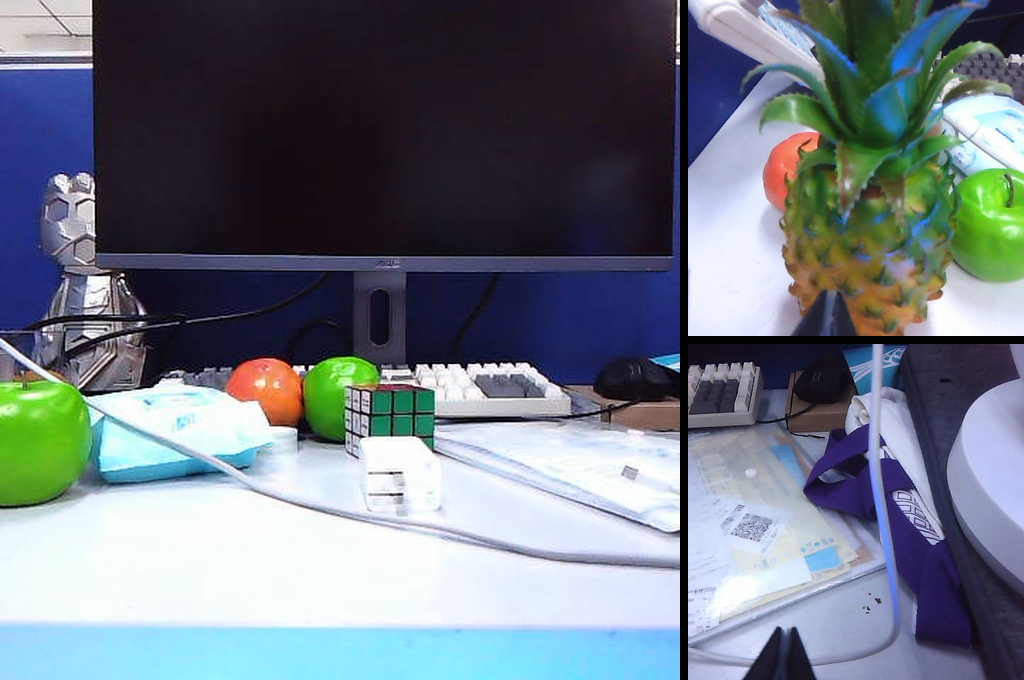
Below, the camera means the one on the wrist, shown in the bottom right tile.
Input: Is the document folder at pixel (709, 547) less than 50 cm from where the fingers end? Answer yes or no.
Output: Yes
